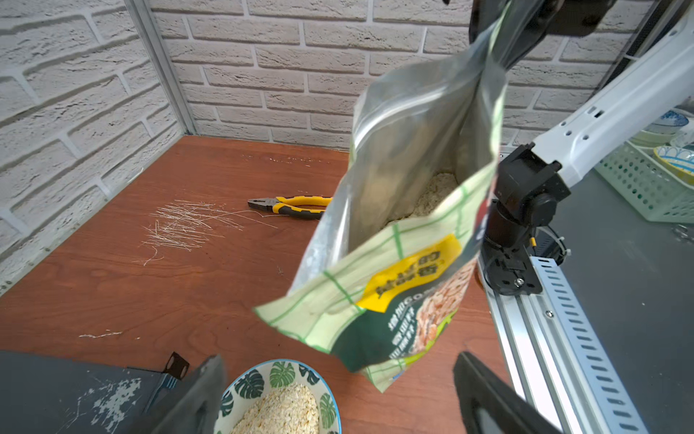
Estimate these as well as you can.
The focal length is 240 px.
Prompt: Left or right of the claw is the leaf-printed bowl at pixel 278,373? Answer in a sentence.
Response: Relative to the end effector, the leaf-printed bowl at pixel 278,373 falls on the left.

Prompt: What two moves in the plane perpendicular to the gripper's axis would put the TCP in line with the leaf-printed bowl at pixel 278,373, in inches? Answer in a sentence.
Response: The alignment correction needed for the leaf-printed bowl at pixel 278,373 in the end effector's frame is 2.7 in left and 6.4 in down.

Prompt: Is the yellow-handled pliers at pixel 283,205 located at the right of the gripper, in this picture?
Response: No

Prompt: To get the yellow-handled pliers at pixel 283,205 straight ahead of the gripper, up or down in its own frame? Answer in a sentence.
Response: In the tool frame, the vertical direction toward the yellow-handled pliers at pixel 283,205 is down.

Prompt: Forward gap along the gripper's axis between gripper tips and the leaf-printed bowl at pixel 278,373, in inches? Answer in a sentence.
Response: Along the tool axis, the leaf-printed bowl at pixel 278,373 sits beyond the tool tip by 4.1 in.

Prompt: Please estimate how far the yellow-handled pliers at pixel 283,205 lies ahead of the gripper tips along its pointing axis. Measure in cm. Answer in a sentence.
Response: Along where the gripper points, the separation between its tips and the yellow-handled pliers at pixel 283,205 is 37.0 cm.

